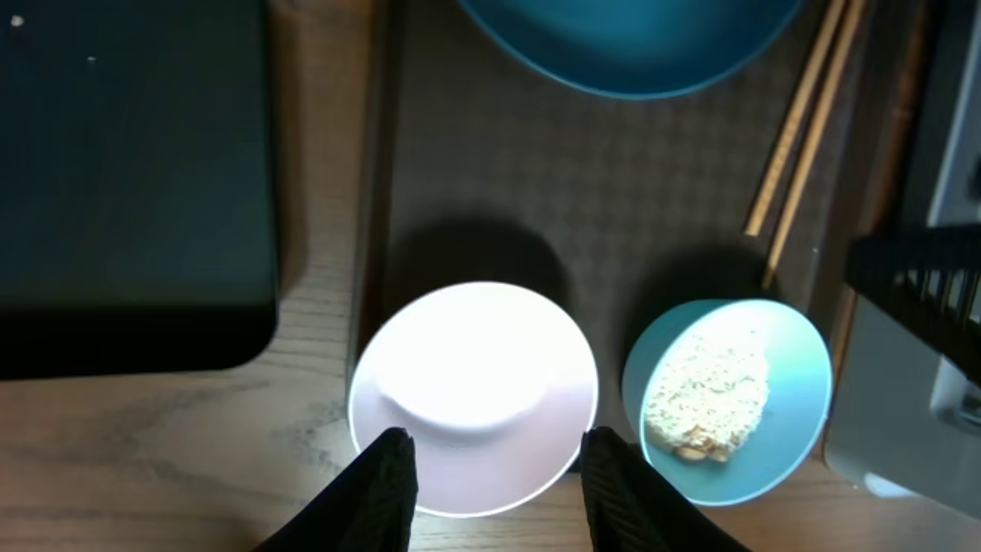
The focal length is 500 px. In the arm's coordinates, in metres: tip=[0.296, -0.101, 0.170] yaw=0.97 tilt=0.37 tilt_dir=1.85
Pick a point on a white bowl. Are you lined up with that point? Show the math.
White bowl: at (475, 374)
Going straight down, the gripper lands at: (420, 303)
Gap right in the image ~ 0.035 m
Gap up in the image ~ -0.053 m
Image right, in the arm's axes = (cos(yaw), sin(yaw)) = (cos(0.97), sin(0.97)) = (0.565, 0.825)
Image up, in the arm's axes = (-sin(yaw), cos(yaw)) = (-0.825, 0.565)
Move = gap right * image right + gap up * image up = 0.035 * (0.565, 0.825) + (-0.053) * (-0.825, 0.565) = (0.064, -0.001) m
Target = tip + move = (0.296, -0.101) + (0.064, -0.001) = (0.360, -0.102) m
Length of the move = sqrt(0.064**2 + (-0.001)**2) = 0.064 m
Lined up (within 0.02 m)? 0.064 >= 0.02, so no
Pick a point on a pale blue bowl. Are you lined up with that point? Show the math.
Pale blue bowl: at (713, 483)
Going straight down, the gripper lands at: (420, 303)
Gap right in the image ~ 0.171 m
Gap up in the image ~ -0.119 m
Image right, in the arm's axes = (cos(yaw), sin(yaw)) = (cos(0.97), sin(0.97)) = (0.565, 0.825)
Image up, in the arm's axes = (-sin(yaw), cos(yaw)) = (-0.825, 0.565)
Move = gap right * image right + gap up * image up = 0.171 * (0.565, 0.825) + (-0.119) * (-0.825, 0.565) = (0.195, 0.074) m
Target = tip + move = (0.296, -0.101) + (0.195, 0.074) = (0.491, -0.027) m
Length of the move = sqrt(0.195**2 + 0.074**2) = 0.209 m
Lined up (within 0.02 m)? 0.209 >= 0.02, so no
